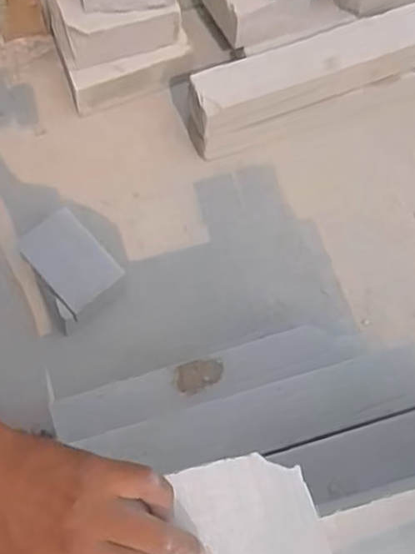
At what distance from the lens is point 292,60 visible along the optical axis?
149.5 cm

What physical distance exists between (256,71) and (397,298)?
58.3cm

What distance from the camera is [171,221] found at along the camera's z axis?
151.7 centimetres

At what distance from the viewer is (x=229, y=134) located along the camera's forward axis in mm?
1534

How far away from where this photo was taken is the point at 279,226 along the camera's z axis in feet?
5.06

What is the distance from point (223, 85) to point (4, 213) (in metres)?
0.57

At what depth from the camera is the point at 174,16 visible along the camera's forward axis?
152.2 centimetres

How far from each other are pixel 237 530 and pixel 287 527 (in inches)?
2.32

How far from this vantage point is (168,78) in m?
1.60

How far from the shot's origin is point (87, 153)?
1582 millimetres

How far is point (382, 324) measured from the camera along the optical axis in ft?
4.88

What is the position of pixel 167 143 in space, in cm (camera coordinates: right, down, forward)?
(-9.5, -30.6, 160.1)

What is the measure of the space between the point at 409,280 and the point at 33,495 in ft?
4.33

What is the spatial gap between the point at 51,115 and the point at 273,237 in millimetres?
590

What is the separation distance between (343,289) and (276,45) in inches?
22.20

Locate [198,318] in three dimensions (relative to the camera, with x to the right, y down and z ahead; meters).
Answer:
(-0.021, 0.095, 1.454)

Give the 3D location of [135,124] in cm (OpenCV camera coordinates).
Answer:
(-17.1, -34.9, 160.5)

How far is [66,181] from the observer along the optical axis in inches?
61.61
